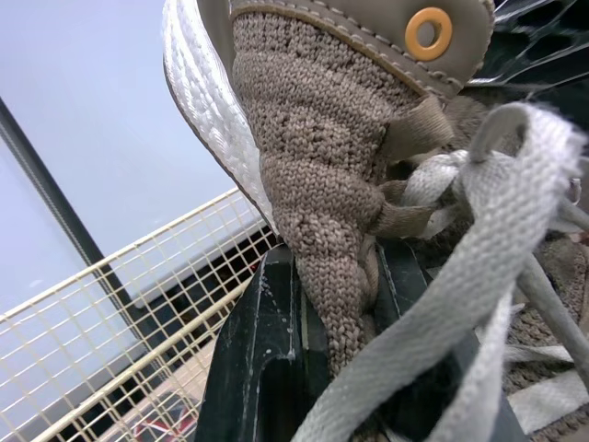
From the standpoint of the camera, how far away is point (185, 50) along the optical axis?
0.110 meters

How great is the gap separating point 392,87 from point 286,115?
2.2 centimetres

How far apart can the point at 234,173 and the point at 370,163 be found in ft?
0.198

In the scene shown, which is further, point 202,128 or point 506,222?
point 202,128

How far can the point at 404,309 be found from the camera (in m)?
0.061

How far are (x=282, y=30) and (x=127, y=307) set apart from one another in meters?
0.649

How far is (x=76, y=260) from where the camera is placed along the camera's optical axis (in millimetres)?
646

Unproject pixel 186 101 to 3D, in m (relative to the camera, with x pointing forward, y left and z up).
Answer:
(0.120, 0.036, 0.038)

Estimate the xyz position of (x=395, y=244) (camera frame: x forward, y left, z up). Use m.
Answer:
(0.072, -0.020, -0.005)

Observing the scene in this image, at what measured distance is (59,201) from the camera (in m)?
0.642

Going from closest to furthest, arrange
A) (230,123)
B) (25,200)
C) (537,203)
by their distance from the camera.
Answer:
(537,203)
(230,123)
(25,200)

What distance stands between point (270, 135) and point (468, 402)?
6.0 centimetres

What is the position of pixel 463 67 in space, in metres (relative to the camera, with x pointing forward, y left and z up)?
(0.075, -0.035, 0.031)

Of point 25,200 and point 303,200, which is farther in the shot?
point 25,200

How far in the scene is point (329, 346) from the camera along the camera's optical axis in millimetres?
61

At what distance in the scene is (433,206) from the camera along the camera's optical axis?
0.251 ft

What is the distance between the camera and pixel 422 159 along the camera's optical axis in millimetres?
80

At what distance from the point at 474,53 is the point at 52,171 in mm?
749

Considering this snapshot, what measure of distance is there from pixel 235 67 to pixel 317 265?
50 mm

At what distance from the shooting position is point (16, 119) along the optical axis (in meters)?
0.631

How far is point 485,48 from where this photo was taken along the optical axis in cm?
7.7

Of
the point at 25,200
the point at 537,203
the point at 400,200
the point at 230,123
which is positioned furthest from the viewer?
the point at 25,200
